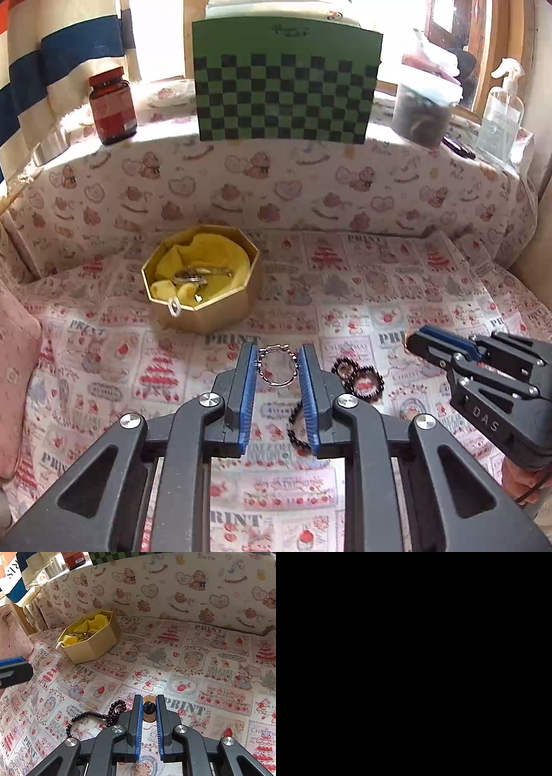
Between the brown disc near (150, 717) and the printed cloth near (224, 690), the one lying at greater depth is the printed cloth.
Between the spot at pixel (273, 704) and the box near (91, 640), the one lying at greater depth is the box near (91, 640).
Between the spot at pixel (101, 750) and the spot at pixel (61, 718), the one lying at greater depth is the spot at pixel (61, 718).
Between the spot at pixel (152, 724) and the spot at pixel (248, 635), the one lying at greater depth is the spot at pixel (248, 635).
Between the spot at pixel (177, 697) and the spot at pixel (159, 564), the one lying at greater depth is the spot at pixel (159, 564).
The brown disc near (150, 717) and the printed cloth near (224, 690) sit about 110 mm from each other.
